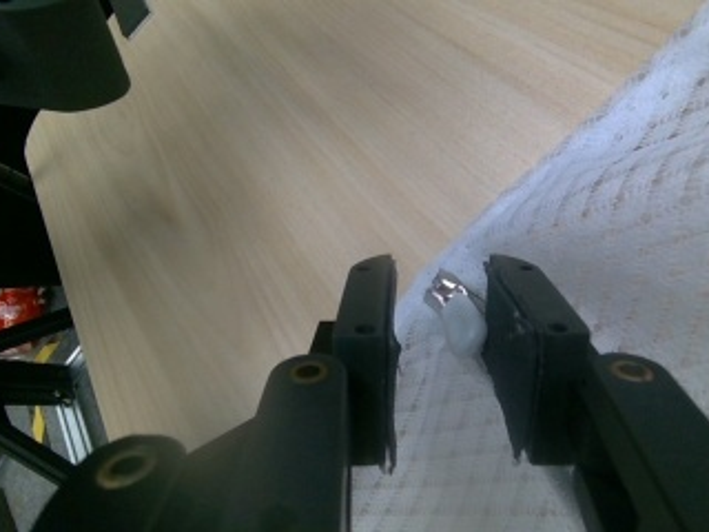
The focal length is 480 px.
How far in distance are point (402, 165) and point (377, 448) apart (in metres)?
0.10

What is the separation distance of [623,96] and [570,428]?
0.09 meters

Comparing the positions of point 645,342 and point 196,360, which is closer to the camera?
point 645,342

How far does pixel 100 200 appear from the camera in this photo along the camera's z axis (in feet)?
0.83

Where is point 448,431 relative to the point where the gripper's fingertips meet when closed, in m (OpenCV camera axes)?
(0.005, 0.035, 0.009)

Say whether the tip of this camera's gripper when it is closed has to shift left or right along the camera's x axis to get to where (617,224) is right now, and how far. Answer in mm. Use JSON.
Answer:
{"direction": "right", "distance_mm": 43}

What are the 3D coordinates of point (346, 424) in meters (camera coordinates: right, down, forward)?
(-0.001, 0.020, 0.062)

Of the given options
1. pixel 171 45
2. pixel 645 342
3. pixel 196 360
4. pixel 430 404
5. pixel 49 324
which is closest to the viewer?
pixel 645 342

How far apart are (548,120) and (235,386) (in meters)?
0.13

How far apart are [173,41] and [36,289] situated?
5.131 feet

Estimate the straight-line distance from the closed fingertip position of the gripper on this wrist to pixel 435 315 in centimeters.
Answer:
1.6

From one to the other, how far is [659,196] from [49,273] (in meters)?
1.41

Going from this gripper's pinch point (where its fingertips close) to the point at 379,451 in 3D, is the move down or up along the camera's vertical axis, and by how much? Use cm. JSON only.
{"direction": "down", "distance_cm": 2.4}

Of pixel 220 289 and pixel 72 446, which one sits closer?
pixel 220 289

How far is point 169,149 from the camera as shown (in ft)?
0.76

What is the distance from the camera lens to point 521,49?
5.55 inches

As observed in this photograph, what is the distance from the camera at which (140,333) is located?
0.679 ft

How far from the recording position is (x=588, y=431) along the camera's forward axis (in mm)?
63

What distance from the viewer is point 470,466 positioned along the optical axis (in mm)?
114

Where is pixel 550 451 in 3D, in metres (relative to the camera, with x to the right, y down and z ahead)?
(0.031, 0.029, 0.072)

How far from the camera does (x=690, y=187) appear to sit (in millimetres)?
100

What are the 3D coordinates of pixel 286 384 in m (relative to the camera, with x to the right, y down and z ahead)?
(-0.009, 0.017, 0.070)

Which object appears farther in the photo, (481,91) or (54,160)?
(54,160)

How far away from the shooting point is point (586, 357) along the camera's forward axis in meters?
0.07

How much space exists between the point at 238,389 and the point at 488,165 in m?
0.11

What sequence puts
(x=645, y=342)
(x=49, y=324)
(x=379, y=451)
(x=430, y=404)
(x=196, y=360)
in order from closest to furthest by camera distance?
(x=379, y=451) < (x=645, y=342) < (x=430, y=404) < (x=196, y=360) < (x=49, y=324)

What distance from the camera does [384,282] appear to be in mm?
91
